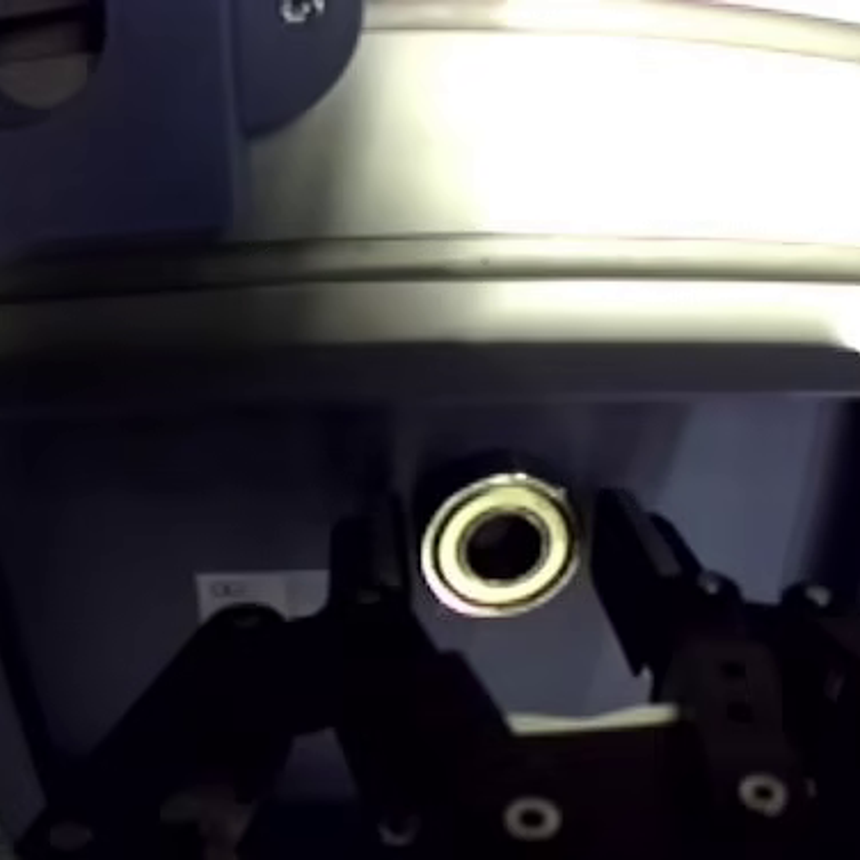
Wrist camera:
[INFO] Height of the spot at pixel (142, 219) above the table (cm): 2.7
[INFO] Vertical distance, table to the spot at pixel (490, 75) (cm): 0.0
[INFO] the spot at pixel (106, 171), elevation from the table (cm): 2.6
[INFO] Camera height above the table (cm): 16.9
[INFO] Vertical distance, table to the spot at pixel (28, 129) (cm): 2.6
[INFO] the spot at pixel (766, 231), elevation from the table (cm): 0.0
